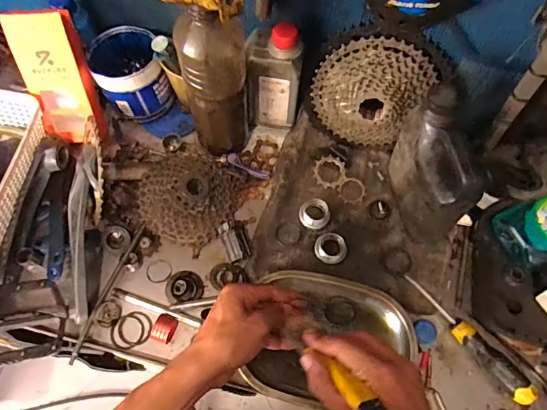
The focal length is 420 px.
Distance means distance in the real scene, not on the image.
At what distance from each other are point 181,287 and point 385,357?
289mm

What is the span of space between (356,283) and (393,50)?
296 millimetres

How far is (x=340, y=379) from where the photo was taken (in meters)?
0.37

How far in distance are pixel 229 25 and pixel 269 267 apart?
0.31 m

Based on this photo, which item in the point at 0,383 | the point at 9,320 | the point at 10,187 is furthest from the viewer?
the point at 0,383

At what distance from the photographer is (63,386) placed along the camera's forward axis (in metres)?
1.30

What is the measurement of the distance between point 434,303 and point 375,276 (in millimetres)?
84

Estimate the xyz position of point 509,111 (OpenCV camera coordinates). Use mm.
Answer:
(271, -107, 482)

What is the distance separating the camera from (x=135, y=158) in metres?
0.61

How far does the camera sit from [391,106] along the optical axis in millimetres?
545

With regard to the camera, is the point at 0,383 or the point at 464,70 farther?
the point at 0,383

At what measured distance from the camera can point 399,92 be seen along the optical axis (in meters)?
0.54

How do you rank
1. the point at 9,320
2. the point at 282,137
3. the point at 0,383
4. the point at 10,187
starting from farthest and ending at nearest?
the point at 0,383 → the point at 282,137 → the point at 10,187 → the point at 9,320

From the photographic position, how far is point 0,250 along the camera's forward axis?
1.742ft

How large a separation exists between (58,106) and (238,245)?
329 mm

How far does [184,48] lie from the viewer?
435mm

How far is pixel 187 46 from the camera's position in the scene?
43.3 cm

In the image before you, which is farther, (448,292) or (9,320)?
(448,292)

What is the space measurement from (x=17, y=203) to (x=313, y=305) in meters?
0.41

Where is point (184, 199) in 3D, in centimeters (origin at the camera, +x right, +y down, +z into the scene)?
(-11.6, -0.7, 55.2)

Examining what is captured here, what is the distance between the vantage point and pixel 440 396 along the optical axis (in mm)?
514

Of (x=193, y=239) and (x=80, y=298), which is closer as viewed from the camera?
(x=80, y=298)

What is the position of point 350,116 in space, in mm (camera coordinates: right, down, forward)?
(104, -119, 567)
